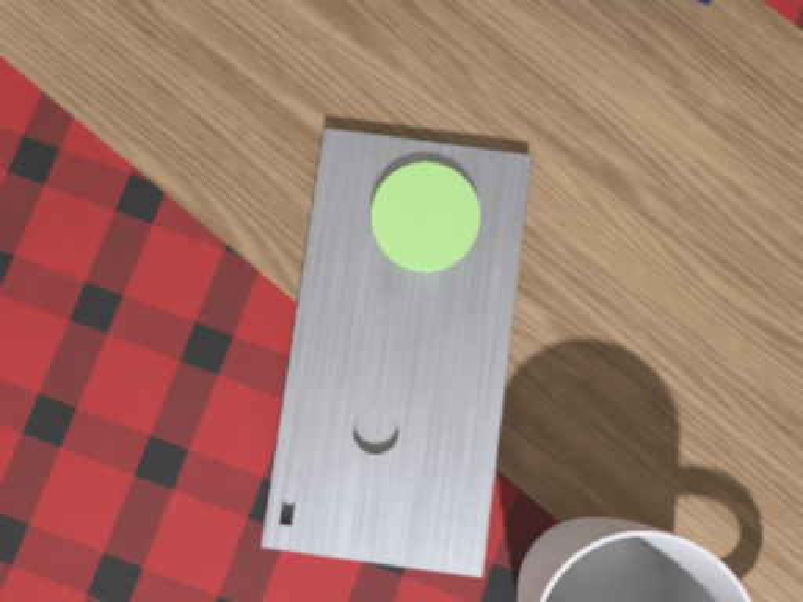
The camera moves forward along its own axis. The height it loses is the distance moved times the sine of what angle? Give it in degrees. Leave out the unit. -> 83
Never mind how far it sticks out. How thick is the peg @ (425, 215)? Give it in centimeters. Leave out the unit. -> 5
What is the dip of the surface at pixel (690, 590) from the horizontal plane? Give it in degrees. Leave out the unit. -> 83
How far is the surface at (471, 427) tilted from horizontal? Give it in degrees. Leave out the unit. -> 0
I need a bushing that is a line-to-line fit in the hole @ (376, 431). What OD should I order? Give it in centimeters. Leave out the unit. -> 2
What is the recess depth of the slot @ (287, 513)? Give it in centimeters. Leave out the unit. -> 1
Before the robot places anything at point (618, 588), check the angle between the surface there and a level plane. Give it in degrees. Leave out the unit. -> 0
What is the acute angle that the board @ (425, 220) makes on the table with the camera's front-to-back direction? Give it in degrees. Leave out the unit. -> 6
